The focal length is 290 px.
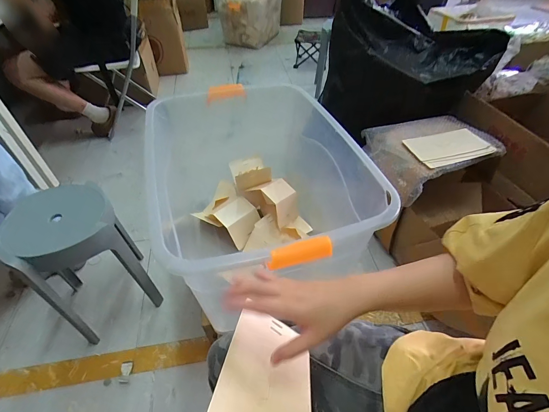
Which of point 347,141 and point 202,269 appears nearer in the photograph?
point 202,269

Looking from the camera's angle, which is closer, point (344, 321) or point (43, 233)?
point (344, 321)

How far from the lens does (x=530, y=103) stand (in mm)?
1171

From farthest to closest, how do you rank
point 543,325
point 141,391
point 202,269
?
point 141,391, point 202,269, point 543,325

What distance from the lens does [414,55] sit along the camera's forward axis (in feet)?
3.842

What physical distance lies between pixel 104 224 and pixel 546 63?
2.267 meters

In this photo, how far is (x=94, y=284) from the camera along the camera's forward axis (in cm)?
111.0

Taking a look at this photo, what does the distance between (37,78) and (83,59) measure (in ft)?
0.850

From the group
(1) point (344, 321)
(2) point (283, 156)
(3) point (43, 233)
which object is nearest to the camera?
(1) point (344, 321)

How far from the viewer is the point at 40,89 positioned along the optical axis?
1.400 m

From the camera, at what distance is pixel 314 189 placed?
3.575 ft

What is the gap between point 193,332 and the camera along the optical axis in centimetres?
99.4

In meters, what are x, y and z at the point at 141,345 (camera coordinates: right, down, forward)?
(-0.426, 0.448, 0.938)

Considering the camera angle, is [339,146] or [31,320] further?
[31,320]

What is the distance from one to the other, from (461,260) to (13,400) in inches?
47.13

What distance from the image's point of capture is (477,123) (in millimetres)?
1079

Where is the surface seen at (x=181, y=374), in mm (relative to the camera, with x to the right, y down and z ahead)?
(-289, 522, 906)

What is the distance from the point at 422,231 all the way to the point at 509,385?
94.7 centimetres

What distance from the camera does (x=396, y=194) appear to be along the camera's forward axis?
598 mm

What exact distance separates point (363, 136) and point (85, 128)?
5.334 feet

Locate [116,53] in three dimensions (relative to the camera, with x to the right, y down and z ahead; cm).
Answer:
(-78.1, -75.6, 144.5)

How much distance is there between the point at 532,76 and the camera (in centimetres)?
153.2

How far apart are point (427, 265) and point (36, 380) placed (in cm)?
114.1
